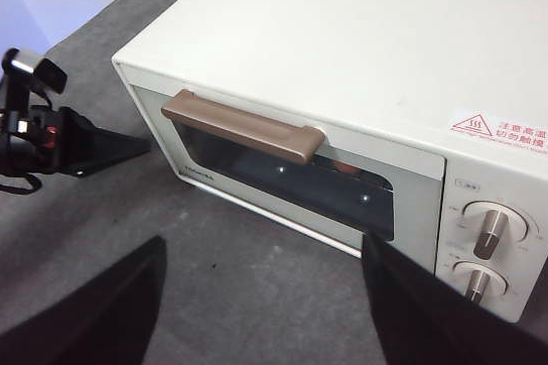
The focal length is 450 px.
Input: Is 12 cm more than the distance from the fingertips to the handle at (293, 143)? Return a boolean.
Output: False
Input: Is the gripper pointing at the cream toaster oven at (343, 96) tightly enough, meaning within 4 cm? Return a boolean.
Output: False
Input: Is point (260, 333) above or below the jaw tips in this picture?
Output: Below
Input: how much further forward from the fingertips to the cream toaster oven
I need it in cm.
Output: 19.5
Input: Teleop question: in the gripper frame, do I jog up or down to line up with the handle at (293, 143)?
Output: down
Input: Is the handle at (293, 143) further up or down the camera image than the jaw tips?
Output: Up
